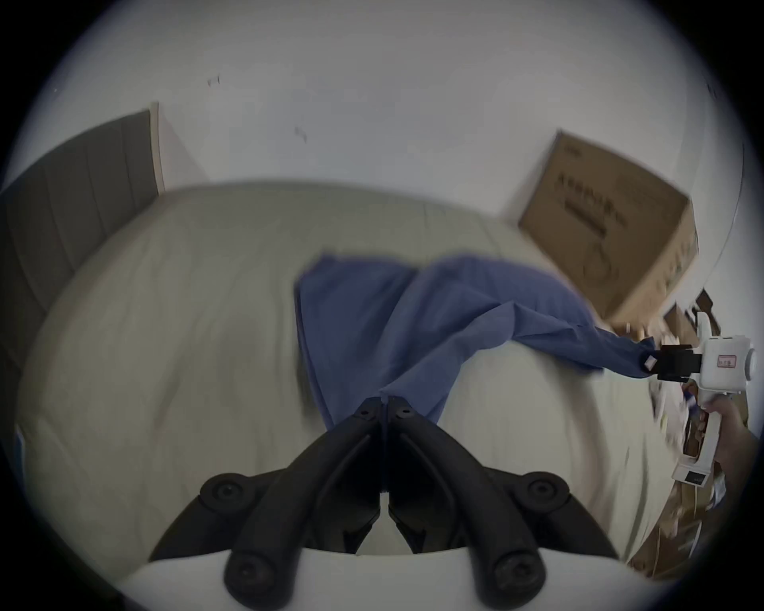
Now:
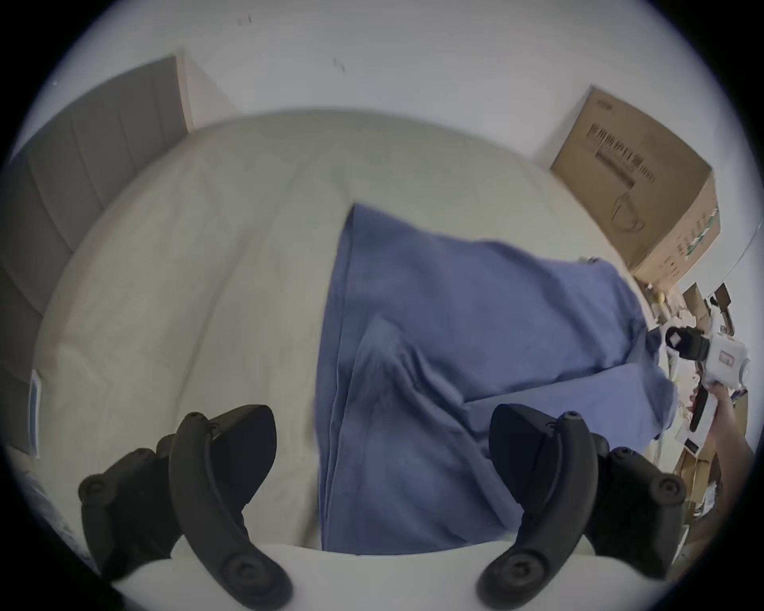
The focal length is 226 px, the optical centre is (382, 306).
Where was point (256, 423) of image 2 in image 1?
on the gripper
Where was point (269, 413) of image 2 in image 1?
on the gripper
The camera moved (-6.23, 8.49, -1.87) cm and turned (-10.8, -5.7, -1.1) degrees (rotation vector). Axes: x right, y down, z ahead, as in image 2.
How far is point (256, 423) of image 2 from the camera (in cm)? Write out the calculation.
Same point in image 1: it moves with the camera, so can't triangulate
Depth ≈ 7.3 cm
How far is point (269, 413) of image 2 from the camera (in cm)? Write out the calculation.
Same point in image 1: it moves with the camera, so can't triangulate
Depth ≈ 8.5 cm
